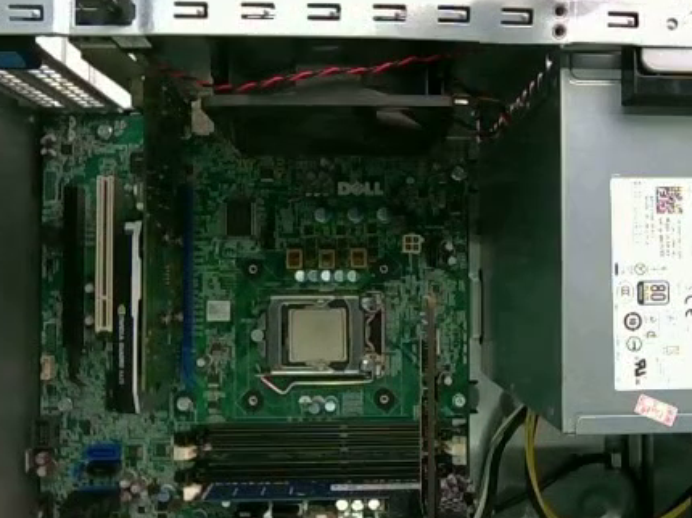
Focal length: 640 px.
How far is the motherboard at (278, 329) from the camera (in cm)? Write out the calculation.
Actual span ≈ 24.2 cm
Edges: (42, 321), (468, 336)
Span in pixels = √((468 - 42)² + (336 - 321)²) = 426 px
Depth = focal length × actual span / span in pixels = 640 × 24.2 / 426 = 36.4 cm
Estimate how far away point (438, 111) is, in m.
0.24
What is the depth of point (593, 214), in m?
0.23
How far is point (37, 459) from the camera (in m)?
0.34
